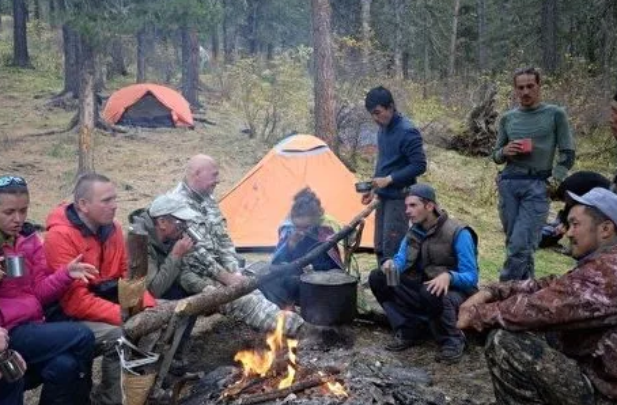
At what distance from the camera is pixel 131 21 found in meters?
9.06

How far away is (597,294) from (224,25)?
81.0 ft

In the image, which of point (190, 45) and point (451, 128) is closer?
point (451, 128)

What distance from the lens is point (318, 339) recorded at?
4.50 metres

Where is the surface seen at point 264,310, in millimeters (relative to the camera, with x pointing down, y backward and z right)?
(819, -4492, -337)

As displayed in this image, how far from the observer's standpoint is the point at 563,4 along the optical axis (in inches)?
838

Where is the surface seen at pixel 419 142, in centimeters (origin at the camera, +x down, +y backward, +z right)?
(-50, -502, 92)

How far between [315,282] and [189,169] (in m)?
1.27

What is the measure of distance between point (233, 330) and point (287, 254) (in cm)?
82

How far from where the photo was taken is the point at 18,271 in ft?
9.52

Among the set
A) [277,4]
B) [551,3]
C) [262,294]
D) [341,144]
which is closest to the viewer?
[262,294]

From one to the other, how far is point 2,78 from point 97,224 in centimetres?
1724

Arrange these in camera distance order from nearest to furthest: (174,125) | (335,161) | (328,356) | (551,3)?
1. (328,356)
2. (335,161)
3. (174,125)
4. (551,3)

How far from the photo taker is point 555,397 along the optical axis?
9.38 feet

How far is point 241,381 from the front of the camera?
363 cm

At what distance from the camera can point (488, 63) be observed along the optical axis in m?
24.8

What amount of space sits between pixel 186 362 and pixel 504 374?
2336mm

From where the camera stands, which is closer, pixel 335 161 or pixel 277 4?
pixel 335 161

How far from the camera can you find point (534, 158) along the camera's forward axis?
16.1 ft

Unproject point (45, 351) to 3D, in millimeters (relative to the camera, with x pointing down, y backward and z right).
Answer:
(814, -3169, -1439)

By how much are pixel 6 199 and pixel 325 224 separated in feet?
9.68

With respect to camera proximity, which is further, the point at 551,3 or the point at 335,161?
the point at 551,3

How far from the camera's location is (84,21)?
868 cm
